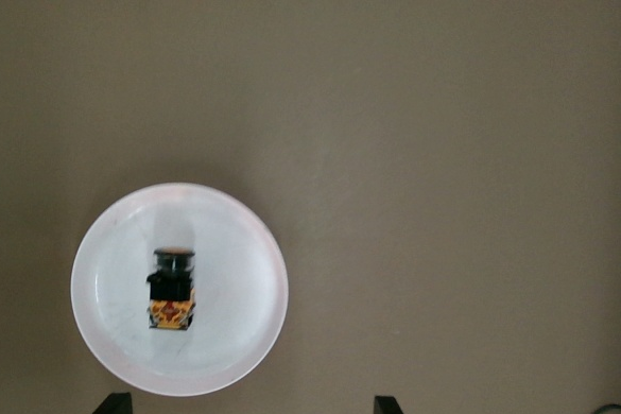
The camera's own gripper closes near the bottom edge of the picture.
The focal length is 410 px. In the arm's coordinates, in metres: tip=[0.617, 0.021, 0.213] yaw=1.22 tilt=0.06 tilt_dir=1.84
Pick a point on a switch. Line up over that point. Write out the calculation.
Switch: pixel (172, 289)
Spot straight below the gripper: (259, 305)
Gap right in the image: about -0.072 m
Gap up in the image: about 0.018 m
Image right, in the arm's axes = (cos(yaw), sin(yaw)) = (cos(1.22), sin(1.22)) = (0.344, 0.939)
Image up, in the arm's axes = (-sin(yaw), cos(yaw)) = (-0.939, 0.344)
Move = gap right * image right + gap up * image up = -0.072 * (0.344, 0.939) + 0.018 * (-0.939, 0.344) = (-0.042, -0.061) m
Goal = tip + move = (0.617, 0.021) + (-0.042, -0.061) = (0.575, -0.040) m
Length of the move = sqrt((-0.042)^2 + (-0.061)^2) = 0.074 m
Already lined up (within 0.02 m)? 0.074 >= 0.02, so no
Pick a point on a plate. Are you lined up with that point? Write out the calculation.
Plate: pixel (234, 325)
Spot straight below the gripper: (259, 305)
Gap right in the image: about -0.023 m
Gap up in the image: about -0.018 m
Image right, in the arm's axes = (cos(yaw), sin(yaw)) = (cos(1.22), sin(1.22)) = (0.344, 0.939)
Image up, in the arm's axes = (-sin(yaw), cos(yaw)) = (-0.939, 0.344)
Move = gap right * image right + gap up * image up = -0.023 * (0.344, 0.939) + (-0.018) * (-0.939, 0.344) = (0.009, -0.028) m
Goal = tip + move = (0.617, 0.021) + (0.009, -0.028) = (0.626, -0.007) m
Length of the move = sqrt(0.009^2 + (-0.028)^2) = 0.029 m
Lined up (within 0.02 m)? 0.029 >= 0.02, so no
